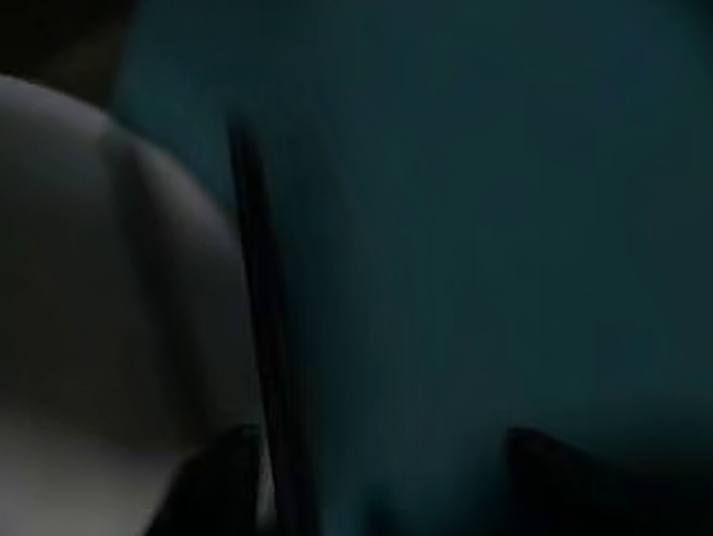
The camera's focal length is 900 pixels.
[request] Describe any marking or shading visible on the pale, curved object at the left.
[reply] A blurry dark streak, like a shadow or reflection, runs down it.
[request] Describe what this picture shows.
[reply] A dark, blurry close-up shows a large teal surface beside a pale, round-edged object, with a thin dark upright shape between them and black gripper tips at the bottom.
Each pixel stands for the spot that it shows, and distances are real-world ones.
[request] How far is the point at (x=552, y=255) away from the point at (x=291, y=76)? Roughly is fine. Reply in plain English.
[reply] About 76 mm.
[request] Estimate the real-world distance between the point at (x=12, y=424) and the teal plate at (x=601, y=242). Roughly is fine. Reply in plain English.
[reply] approx 135 mm
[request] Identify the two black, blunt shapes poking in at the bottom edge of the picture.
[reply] Likely the gripper's fingertips
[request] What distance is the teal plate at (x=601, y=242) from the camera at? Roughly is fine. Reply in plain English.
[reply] Roughly 161 mm from the viewpoint.
